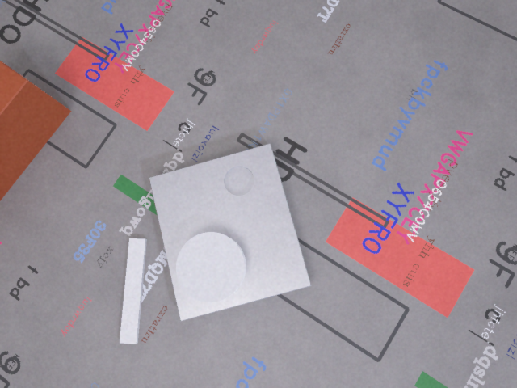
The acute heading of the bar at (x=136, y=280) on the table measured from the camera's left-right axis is 88 deg.
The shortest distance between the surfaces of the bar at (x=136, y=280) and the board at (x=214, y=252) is 0.7in.
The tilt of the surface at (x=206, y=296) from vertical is 90 deg.
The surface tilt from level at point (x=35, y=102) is 90 deg.
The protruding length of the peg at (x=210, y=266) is 0.5in.
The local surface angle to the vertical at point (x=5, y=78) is 90 deg.
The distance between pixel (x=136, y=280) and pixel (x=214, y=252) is 2.9in.
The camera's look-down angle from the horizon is 79 deg.
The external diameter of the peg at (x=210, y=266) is 2.0in.
